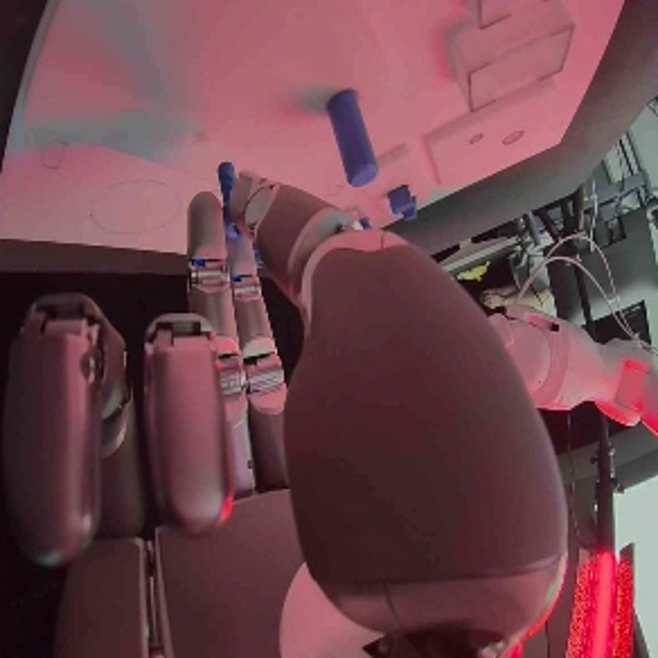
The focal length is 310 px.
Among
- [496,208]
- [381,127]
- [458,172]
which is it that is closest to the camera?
[381,127]

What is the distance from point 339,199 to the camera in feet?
0.886

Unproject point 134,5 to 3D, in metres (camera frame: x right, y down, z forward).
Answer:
(-0.066, -0.088, 0.066)

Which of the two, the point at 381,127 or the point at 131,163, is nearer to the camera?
the point at 131,163

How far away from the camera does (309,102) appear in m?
0.147

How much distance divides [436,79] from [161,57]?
0.152 m

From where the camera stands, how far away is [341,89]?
5.67 inches

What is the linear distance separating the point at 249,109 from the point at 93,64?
79 millimetres

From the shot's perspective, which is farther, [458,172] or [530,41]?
[458,172]

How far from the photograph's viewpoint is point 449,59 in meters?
0.140

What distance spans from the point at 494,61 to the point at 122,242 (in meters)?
0.276

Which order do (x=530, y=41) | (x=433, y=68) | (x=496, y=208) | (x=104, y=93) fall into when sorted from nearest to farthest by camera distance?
(x=104, y=93) → (x=530, y=41) → (x=433, y=68) → (x=496, y=208)

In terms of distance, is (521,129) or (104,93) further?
(521,129)

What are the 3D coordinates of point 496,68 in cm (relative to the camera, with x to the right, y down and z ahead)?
(9.4, -11.1, 12.7)

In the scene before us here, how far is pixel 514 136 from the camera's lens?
0.756 ft

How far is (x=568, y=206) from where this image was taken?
680 mm

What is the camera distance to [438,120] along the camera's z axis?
196mm

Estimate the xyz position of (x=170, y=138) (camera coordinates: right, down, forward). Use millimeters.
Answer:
(-83, -81, 134)

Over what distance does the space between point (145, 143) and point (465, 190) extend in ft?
1.236

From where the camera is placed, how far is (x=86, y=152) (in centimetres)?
11.3

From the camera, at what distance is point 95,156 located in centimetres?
11.9

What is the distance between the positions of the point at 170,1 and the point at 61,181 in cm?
11.0

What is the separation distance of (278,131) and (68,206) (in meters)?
0.139
